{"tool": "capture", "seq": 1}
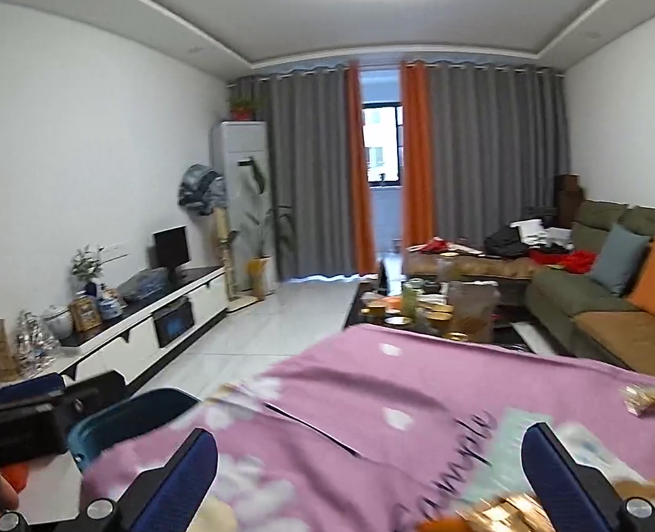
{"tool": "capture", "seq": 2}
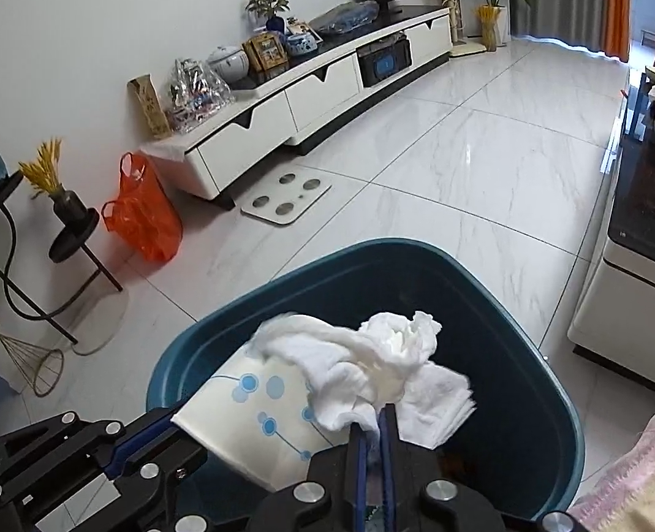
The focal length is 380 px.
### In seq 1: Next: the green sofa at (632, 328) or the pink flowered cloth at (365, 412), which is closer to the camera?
The pink flowered cloth

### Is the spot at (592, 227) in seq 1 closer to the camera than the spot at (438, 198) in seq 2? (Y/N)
N

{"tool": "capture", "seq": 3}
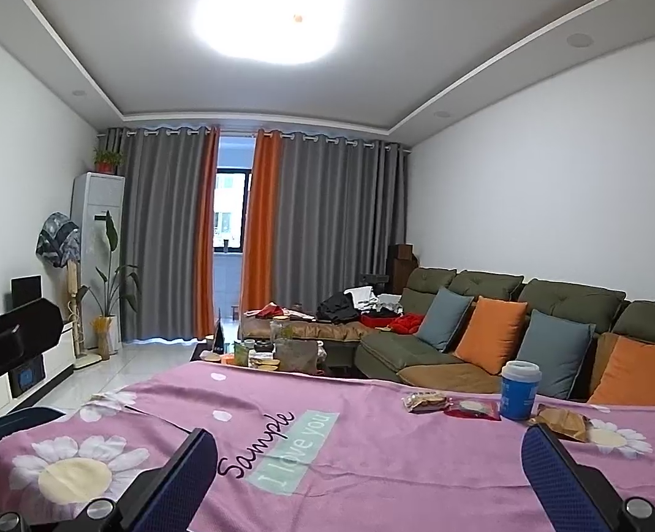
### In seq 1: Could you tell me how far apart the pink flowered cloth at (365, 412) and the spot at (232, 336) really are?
2.27 m

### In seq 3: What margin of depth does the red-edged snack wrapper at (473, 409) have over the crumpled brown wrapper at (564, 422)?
0.07 m

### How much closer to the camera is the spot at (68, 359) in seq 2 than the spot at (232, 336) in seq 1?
1.31 m

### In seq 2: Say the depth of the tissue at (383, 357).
0.12 m

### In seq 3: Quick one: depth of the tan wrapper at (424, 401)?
0.45 m

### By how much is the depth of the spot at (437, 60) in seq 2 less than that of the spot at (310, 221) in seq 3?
1.66 m

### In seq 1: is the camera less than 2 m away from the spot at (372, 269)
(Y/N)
N

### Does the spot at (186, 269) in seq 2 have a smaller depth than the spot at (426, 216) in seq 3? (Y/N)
Y

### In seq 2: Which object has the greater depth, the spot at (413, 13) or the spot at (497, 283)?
The spot at (413, 13)

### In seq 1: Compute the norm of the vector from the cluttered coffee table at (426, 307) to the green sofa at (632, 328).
0.91 m

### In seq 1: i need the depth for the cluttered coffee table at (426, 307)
1.14 m

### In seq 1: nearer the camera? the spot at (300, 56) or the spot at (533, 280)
The spot at (533, 280)

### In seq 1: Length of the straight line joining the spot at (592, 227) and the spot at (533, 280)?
0.78 m

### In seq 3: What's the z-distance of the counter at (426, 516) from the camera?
0.23 m

